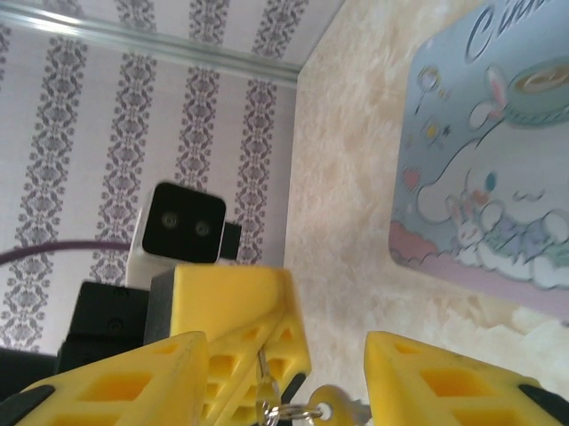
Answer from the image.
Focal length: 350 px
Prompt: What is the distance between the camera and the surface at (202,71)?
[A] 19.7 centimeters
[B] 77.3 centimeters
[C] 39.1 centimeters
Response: B

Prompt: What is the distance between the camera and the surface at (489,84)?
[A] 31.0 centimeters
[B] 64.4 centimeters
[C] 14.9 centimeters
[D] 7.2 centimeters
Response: C

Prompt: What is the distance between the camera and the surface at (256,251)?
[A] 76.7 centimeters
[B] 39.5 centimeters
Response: A

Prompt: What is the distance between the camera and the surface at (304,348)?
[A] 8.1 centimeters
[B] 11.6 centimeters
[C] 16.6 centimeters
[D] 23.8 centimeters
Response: B

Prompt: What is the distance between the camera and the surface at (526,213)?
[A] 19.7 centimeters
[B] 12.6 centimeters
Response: B

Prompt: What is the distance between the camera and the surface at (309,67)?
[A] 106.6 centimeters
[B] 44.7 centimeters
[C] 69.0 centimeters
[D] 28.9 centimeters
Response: C

